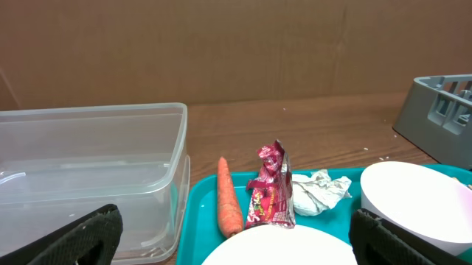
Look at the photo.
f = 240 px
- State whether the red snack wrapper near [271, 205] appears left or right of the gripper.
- I'm going with right.
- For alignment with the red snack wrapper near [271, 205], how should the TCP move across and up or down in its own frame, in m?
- The sideways and vertical offset from the gripper's axis to the red snack wrapper near [271, 205] is 0.043 m to the right and 0.137 m down.
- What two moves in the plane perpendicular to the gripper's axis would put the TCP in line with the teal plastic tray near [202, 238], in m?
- Shift 0.038 m to the left and 0.157 m down.
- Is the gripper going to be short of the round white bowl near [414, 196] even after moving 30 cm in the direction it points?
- no
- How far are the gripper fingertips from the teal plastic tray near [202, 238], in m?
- Close to 0.203 m.
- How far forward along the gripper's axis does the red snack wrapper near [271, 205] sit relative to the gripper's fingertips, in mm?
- Roughly 155 mm ahead of the tips.
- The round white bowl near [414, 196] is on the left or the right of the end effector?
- right
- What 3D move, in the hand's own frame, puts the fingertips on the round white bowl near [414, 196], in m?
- In the gripper's frame, the offset from the fingertips to the round white bowl near [414, 196] is 0.208 m to the right, 0.115 m down and 0.145 m forward.
